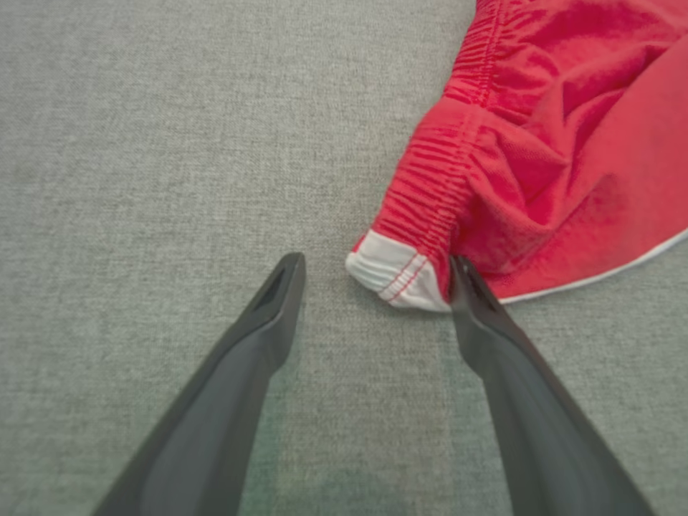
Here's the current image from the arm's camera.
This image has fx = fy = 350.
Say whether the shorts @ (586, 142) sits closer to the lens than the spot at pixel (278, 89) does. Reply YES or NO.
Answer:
YES
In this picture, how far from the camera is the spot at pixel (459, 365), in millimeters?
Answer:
104
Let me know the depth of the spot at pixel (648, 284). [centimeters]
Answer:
11.8
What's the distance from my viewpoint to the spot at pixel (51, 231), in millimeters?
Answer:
110
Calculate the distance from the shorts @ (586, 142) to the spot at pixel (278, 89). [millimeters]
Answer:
115
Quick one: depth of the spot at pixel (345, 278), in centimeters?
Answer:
11.0
